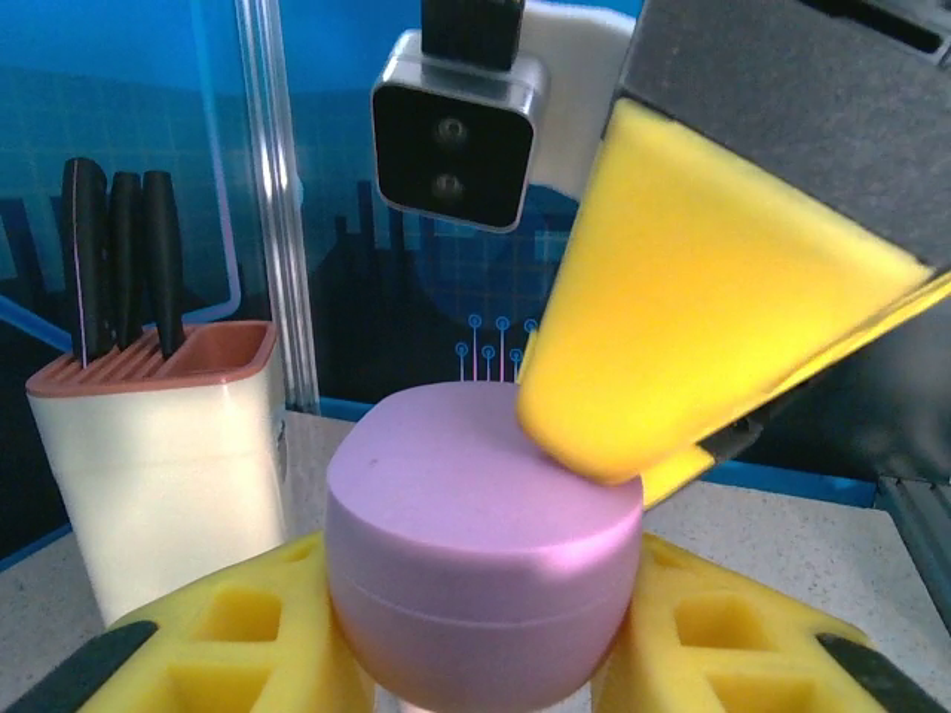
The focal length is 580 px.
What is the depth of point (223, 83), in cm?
68.2
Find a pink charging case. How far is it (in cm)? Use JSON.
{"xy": [483, 565], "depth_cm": 5.5}
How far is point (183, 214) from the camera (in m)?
0.655
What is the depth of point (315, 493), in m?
0.589
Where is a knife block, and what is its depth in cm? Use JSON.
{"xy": [164, 449], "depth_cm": 33.5}
